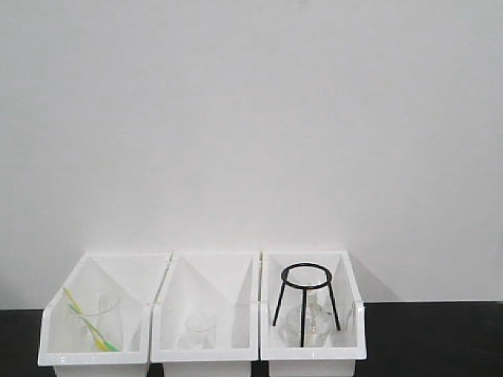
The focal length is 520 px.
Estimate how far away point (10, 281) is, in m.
0.952
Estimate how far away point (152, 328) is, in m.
0.764
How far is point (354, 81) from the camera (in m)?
0.824
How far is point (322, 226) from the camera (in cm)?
92.6
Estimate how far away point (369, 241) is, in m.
0.936
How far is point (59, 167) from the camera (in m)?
0.871
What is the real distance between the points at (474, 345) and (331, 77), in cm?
50.2
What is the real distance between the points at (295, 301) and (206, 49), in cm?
46.1
